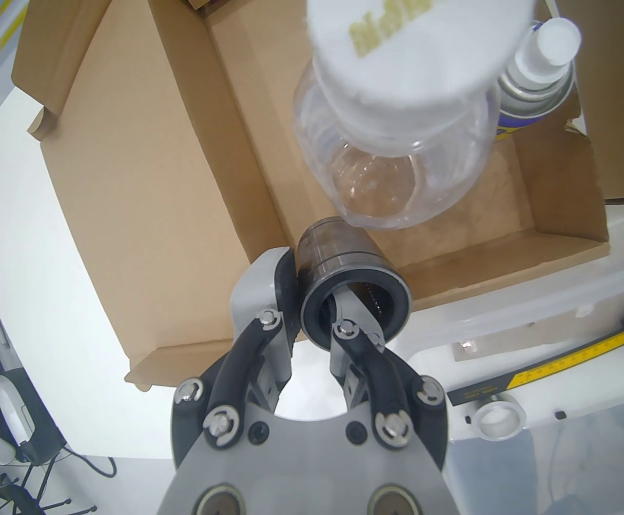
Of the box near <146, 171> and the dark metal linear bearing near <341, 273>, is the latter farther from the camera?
No

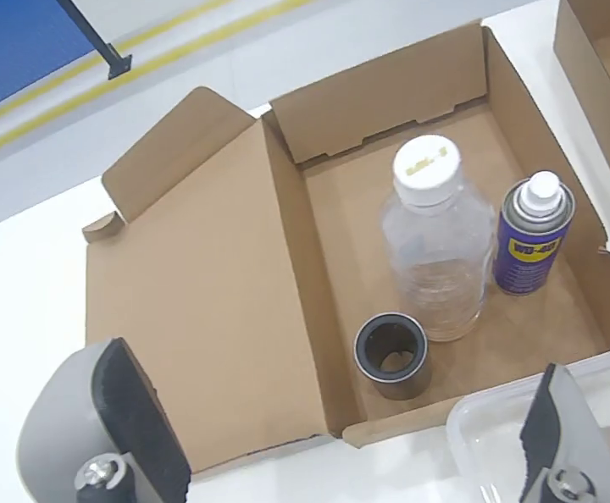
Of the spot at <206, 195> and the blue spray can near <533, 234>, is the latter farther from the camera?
No

